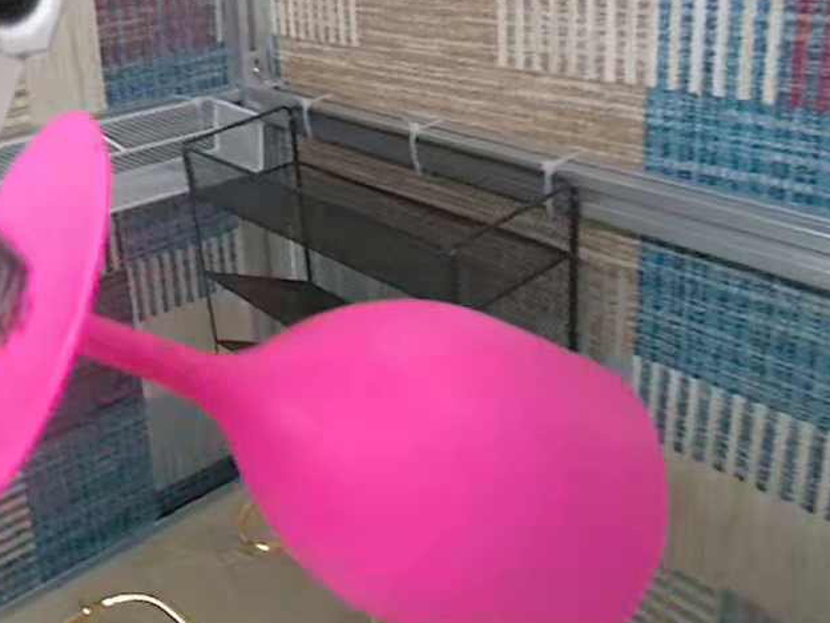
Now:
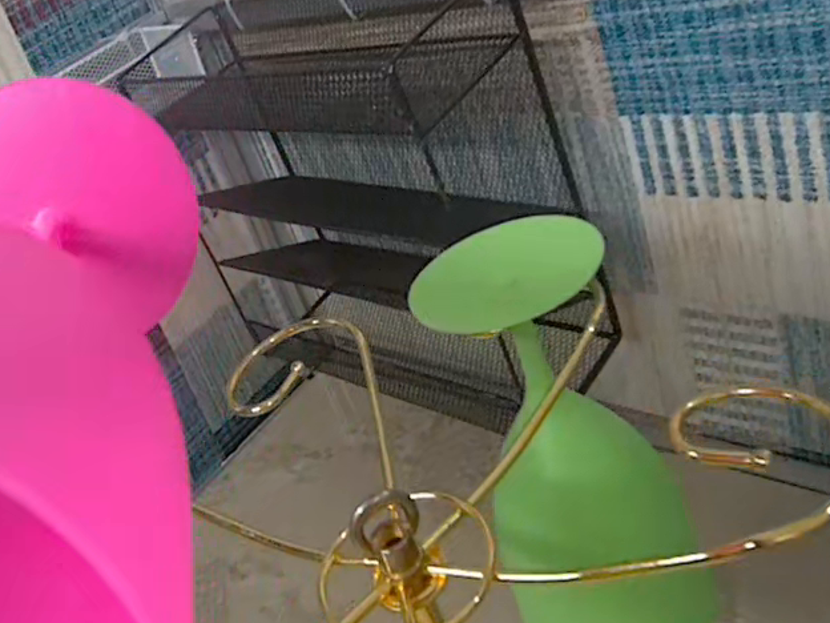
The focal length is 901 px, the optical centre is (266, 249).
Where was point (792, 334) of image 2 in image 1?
[729, 610]
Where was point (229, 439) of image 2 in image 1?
[169, 502]
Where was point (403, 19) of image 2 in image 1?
[464, 192]
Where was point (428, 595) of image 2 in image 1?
out of view
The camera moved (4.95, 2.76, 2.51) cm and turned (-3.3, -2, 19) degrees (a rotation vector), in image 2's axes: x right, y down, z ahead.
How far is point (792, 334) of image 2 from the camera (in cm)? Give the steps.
In image 1: (729, 610)
Lens distortion: small, but non-square pixels can throw off triangulation
Estimated depth ≈ 62.3 cm
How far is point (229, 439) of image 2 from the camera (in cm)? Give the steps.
In image 1: (169, 502)
Lens distortion: small, but non-square pixels can throw off triangulation
Estimated depth ≈ 100.4 cm
